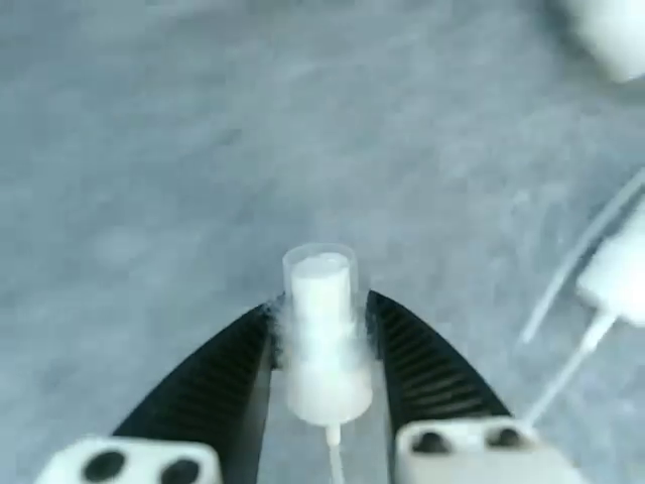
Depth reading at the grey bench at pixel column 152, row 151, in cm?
13.4
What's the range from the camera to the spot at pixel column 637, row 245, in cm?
12.1
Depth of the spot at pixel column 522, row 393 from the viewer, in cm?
16.6
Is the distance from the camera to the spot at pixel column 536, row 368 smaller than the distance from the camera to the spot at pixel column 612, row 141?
No.
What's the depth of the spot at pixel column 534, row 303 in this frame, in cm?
15.0
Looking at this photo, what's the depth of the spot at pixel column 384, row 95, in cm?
12.5
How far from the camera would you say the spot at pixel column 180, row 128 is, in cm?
13.0
